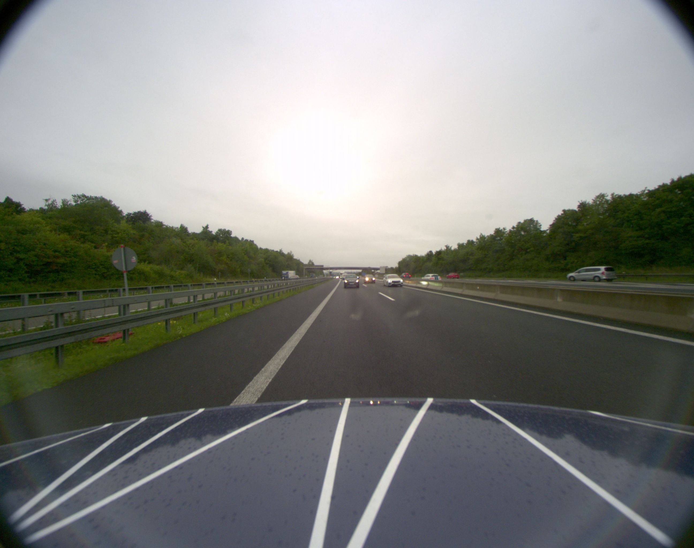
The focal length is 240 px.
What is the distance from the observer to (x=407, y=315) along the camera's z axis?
965cm

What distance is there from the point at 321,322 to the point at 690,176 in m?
48.3

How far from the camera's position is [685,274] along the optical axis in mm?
26354

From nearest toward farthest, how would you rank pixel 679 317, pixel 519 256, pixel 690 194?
1. pixel 679 317
2. pixel 690 194
3. pixel 519 256

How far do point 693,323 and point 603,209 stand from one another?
50.4 metres

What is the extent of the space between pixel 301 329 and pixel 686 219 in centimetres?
4470

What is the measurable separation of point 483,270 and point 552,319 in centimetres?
6044

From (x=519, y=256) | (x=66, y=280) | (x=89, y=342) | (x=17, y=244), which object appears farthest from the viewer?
(x=519, y=256)

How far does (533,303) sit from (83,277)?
104 feet

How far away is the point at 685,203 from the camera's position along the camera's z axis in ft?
92.4

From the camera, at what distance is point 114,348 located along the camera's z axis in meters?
6.42

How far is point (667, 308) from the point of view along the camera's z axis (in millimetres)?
5909

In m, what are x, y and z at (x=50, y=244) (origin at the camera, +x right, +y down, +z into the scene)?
(-22.51, -2.39, 18.43)

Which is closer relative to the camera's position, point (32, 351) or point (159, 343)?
point (32, 351)

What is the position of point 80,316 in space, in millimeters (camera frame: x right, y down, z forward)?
(-5169, 769, 4705)

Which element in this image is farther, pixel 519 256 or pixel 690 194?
pixel 519 256

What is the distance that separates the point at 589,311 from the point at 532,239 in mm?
62701

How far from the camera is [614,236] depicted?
33.8m

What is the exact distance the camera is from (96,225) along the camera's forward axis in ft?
159

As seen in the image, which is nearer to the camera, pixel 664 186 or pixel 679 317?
pixel 679 317

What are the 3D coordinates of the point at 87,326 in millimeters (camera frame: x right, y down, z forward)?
(-7358, 1407, 6887)

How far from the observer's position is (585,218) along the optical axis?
39911mm

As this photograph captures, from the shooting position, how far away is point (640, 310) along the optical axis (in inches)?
249
